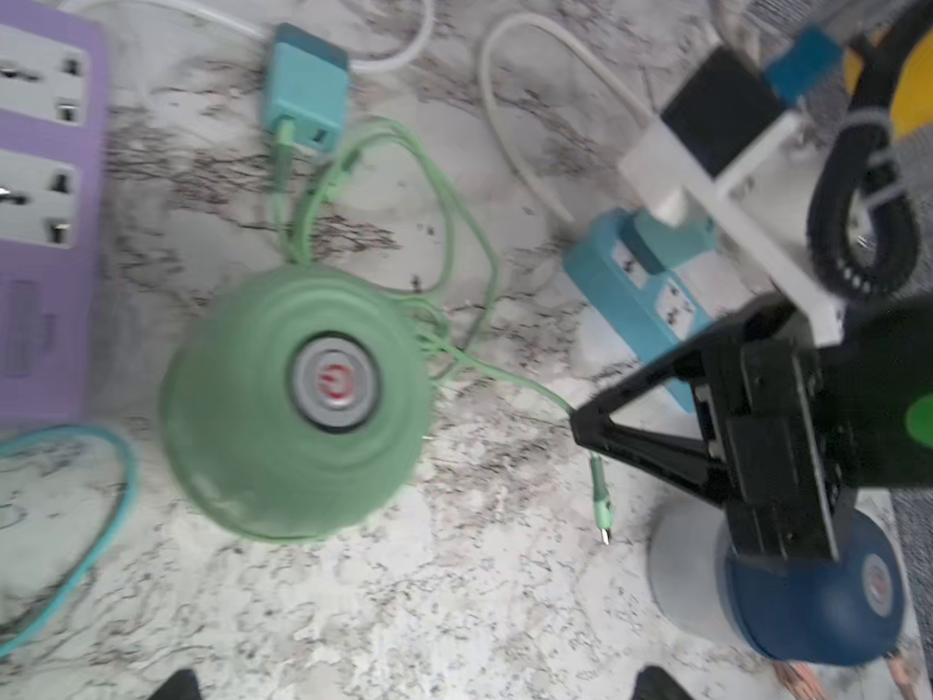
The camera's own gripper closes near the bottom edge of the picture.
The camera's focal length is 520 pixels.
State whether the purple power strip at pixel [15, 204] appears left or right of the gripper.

left

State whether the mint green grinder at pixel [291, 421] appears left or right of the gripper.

left

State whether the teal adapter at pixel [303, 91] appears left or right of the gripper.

left

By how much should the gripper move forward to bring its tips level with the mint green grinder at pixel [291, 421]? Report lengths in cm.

6.1 cm

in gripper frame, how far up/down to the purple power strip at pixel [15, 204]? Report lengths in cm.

6.1 cm up

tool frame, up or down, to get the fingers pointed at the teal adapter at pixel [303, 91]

up

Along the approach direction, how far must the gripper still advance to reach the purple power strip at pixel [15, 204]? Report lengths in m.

0.136 m

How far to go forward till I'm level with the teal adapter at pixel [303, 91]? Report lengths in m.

0.236 m

